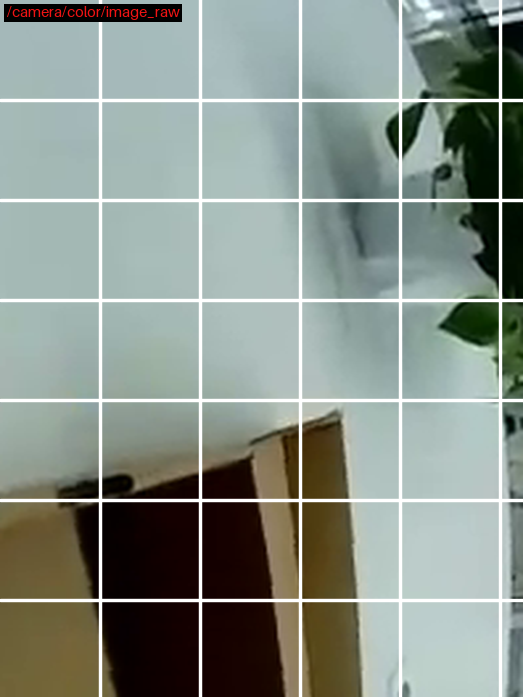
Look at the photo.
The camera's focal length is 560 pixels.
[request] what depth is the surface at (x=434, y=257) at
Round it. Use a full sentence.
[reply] Measured from the camera, the surface at (x=434, y=257) is 20 inches away.
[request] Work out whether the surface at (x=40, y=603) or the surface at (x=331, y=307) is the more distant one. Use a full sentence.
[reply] Of the surface at (x=40, y=603) and the surface at (x=331, y=307), the more remote from the camera is the surface at (x=331, y=307).
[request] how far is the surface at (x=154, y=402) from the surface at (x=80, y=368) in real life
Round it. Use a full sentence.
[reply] The actual distance between the surface at (x=80, y=368) and the surface at (x=154, y=402) is close to 2 inches.
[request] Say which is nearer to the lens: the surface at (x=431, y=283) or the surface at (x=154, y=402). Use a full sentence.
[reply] Looking at the surface at (x=431, y=283) and the surface at (x=154, y=402), the camera sits closer to the surface at (x=154, y=402).
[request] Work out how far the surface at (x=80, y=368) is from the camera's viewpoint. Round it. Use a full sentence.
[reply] The surface at (x=80, y=368) appears at a camera distance of 10 inches.
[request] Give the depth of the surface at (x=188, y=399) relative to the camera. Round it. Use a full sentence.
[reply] Seen from the camera, the surface at (x=188, y=399) lies at a depth of 13 inches.
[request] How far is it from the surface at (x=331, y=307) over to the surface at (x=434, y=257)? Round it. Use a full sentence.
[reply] As the crow flies, the surface at (x=331, y=307) to the surface at (x=434, y=257) is 5 inches.
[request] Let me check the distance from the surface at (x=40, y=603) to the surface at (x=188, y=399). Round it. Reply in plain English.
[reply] Straight-line distance, the surface at (x=40, y=603) to the surface at (x=188, y=399): 6 inches.
